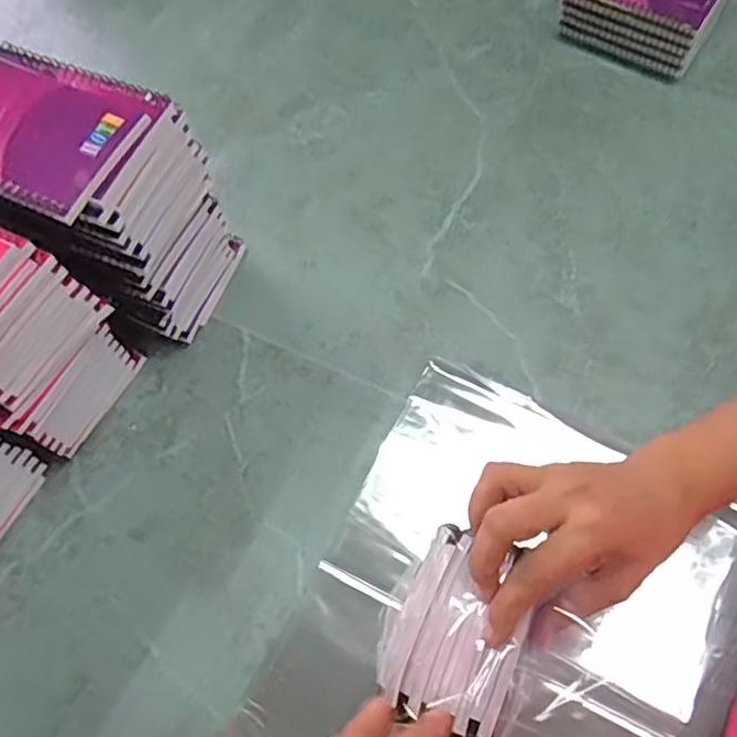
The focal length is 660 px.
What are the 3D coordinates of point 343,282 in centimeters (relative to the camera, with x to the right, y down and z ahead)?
(-1.8, -7.0, 55.8)

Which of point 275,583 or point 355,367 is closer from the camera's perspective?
point 275,583

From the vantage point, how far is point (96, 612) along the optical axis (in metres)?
0.480

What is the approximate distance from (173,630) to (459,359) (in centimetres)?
28.2

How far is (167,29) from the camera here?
2.432 feet

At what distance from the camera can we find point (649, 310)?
0.512 meters

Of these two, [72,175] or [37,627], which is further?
[37,627]

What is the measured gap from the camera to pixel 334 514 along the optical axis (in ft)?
1.565

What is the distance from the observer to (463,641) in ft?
1.020

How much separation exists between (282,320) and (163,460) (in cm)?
14.1

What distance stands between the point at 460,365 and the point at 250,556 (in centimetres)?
20.7

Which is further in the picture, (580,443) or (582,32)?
(582,32)

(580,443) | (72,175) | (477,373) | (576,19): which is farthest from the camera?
(576,19)

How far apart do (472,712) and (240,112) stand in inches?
22.40

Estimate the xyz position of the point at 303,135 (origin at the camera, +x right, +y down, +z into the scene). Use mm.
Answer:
(-56, -212, 630)

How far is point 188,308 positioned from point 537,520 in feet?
1.139

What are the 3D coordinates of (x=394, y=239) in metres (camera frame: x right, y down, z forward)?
(0.025, -0.109, 0.571)

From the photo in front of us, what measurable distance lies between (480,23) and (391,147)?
18.0 centimetres

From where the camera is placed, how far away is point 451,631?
1.030ft

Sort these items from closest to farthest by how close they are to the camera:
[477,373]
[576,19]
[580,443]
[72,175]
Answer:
[72,175], [580,443], [477,373], [576,19]

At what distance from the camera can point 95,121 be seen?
418 mm

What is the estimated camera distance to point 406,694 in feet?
0.996

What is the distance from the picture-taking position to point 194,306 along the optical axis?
54.5cm
